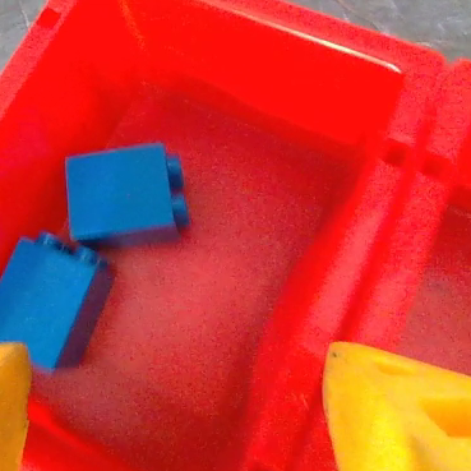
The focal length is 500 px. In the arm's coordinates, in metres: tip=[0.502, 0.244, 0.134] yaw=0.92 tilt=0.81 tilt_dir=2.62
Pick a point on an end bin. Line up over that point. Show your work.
End bin: at (146, 18)
Going straight down, the gripper lands at: (214, 363)
Gap right in the picture ≈ -0.018 m
Gap up in the picture ≈ 0.116 m
Picture right, in the arm's axes = (cos(yaw), sin(yaw)) = (cos(0.92), sin(0.92)) = (0.606, 0.796)
Picture up, in the arm's axes = (-sin(yaw), cos(yaw)) = (-0.796, 0.606)
Move = gap right × picture right + gap up × picture up = -0.018 × (0.606, 0.796) + 0.116 × (-0.796, 0.606) = (-0.103, 0.056) m
New position = tip + move = (0.502, 0.244) + (-0.103, 0.056) = (0.399, 0.300) m
Distance to move = √((-0.103)² + 0.056²) = 0.117 m
Lined up before the move (within 0.02 m)? 0.117 ≥ 0.02, so no
